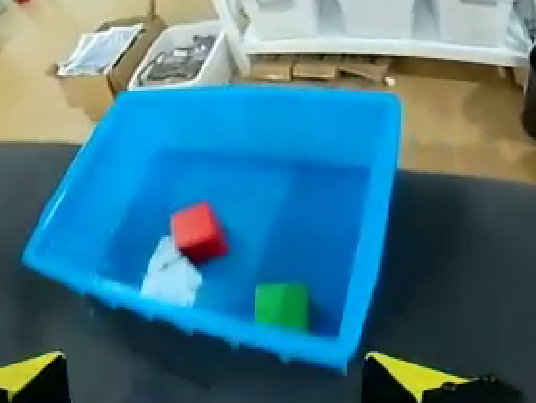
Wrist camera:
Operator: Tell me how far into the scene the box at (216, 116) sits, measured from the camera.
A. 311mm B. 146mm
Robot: A. 311mm
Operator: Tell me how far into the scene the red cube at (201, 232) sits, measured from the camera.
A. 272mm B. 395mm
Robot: A. 272mm
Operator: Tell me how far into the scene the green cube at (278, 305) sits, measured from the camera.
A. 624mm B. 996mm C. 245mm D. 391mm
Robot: C. 245mm
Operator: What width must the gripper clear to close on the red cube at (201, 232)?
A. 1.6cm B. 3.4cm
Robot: B. 3.4cm
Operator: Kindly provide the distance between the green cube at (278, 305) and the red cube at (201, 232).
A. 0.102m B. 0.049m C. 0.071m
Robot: C. 0.071m
